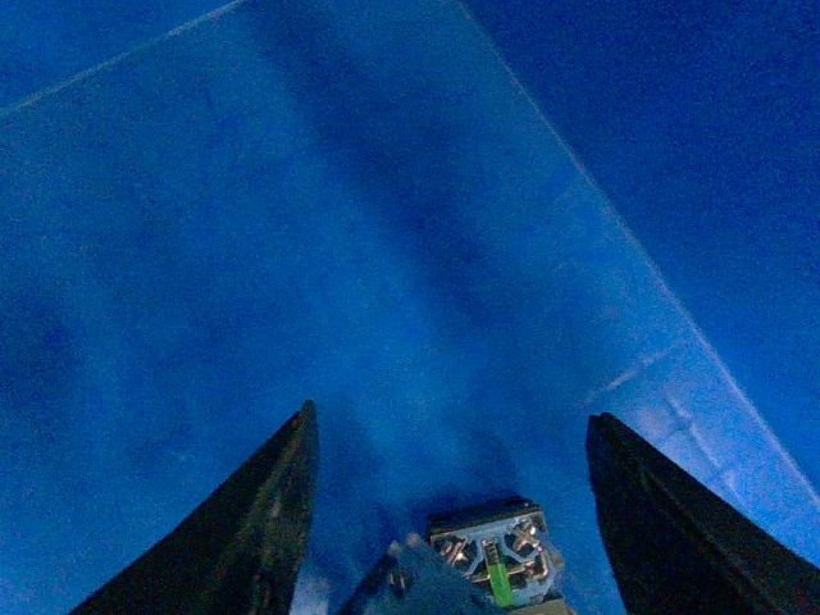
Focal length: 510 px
Viewed through the wrist-mounted camera, the button seen at (495,554) is displaced vertically from the gripper's boresight by sixty-three millimetres down.
For alignment with the button seen at (495,554), the direction of travel is right.
Counting only the direction the gripper points, the button seen at (495,554) is ahead of the jaw tips by sixteen millimetres.
